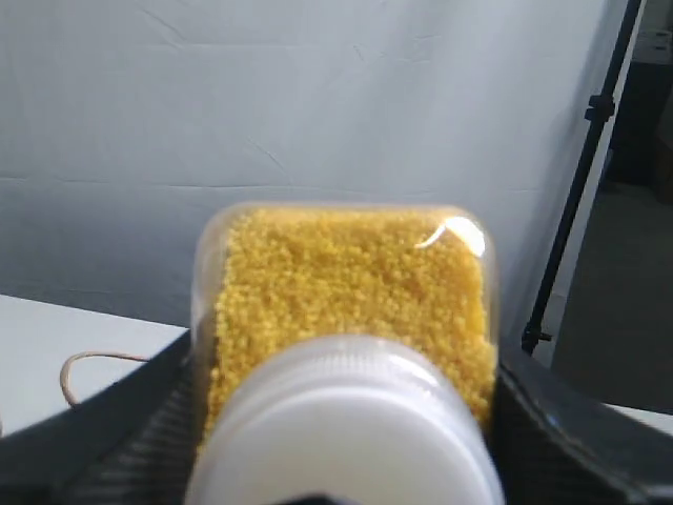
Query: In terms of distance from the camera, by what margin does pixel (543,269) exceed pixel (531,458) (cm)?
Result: 89
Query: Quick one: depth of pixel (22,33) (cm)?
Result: 94
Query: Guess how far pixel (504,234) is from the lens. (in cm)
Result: 94
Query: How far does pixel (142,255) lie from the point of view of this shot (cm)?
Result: 107
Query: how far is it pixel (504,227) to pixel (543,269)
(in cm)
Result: 11
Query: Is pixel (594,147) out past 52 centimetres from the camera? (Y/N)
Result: Y.
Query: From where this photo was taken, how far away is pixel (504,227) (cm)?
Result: 93
